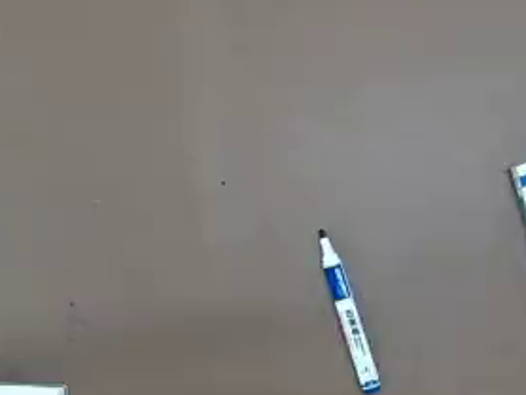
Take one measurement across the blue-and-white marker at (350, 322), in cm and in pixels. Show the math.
Actual size ≈ 13.6 cm
Endpoints: (321, 230), (373, 392)
Size in the image = √((373 - 321)² + (392 - 230)²) = 170 px
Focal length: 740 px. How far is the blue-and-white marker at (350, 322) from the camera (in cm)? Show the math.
Depth = focal length × actual size / size in the image = 740 × 13.6 / 170 = 59.2 cm
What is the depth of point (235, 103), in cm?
58.3
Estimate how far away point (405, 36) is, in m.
0.585
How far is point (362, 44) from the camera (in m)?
0.584
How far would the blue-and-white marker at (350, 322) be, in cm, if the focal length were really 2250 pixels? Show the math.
Depth = focal length × actual size / size in the image = 2250 × 13.6 / 170 = 180.0 cm
